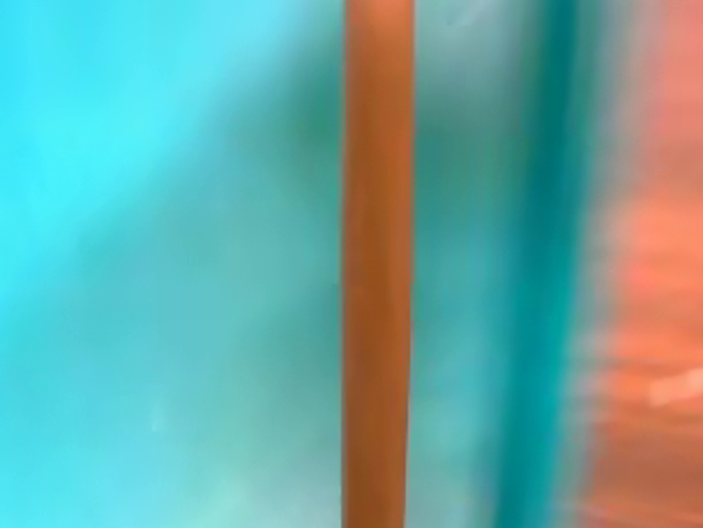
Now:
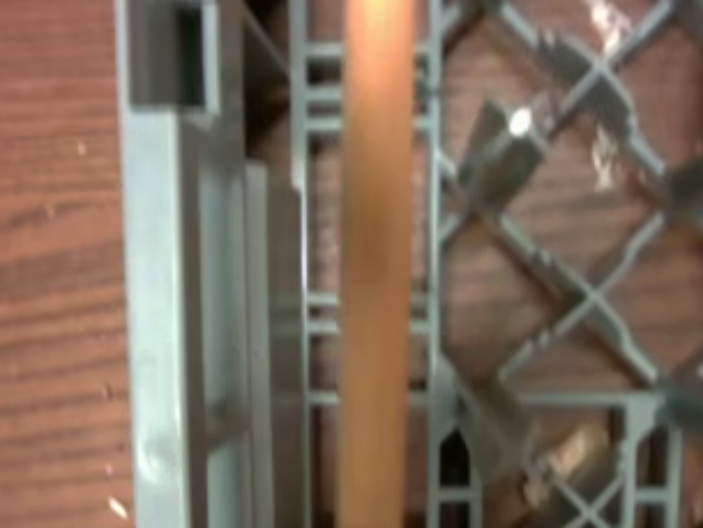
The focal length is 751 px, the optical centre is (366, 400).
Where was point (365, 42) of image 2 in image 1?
moved
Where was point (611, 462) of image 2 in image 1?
out of view
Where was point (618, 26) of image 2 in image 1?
out of view
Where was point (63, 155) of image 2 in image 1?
out of view
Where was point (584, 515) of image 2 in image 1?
out of view
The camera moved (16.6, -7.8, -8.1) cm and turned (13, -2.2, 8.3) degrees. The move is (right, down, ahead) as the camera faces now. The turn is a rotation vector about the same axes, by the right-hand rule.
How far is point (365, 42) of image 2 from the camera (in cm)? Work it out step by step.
Same point in image 1: it moved, so can't triangulate
Estimated depth ≈ 7.7 cm
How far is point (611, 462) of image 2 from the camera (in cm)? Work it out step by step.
Same point in image 1: out of view, so can't triangulate
Estimated depth ≈ 19.9 cm
